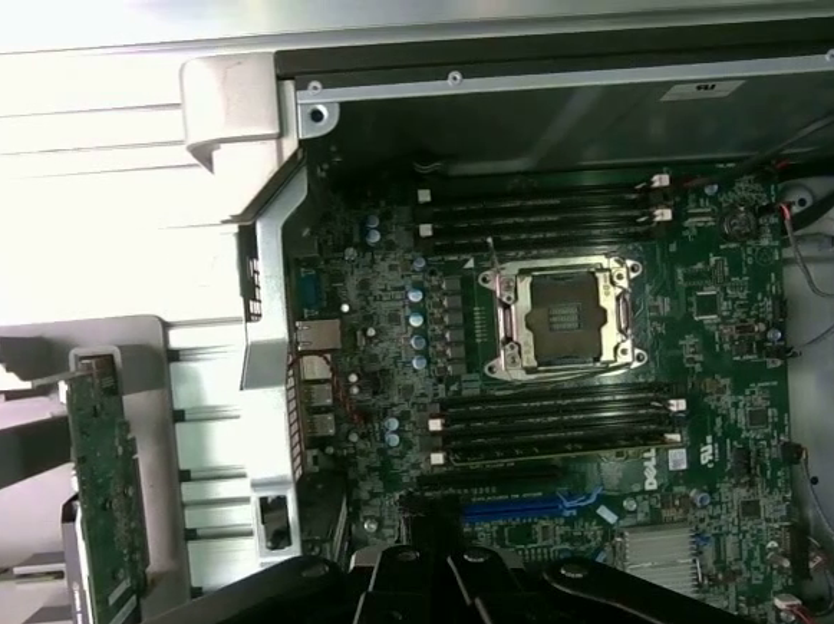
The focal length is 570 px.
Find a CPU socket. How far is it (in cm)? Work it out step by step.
Position in the image: (563, 307)
Edge pixels: (498, 323), (630, 315)
Apparent size = sqrt((630 - 498)^2 + (323 - 315)^2) = 132 px
Physical size: about 8.3 cm
Depth = focal length * physical size / apparent size = 570 * 8.3 / 132 = 35.8 cm
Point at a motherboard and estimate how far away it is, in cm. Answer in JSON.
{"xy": [540, 373], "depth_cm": 35.1}
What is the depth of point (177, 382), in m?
0.369
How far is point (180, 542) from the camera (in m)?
0.369
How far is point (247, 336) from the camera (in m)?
0.216
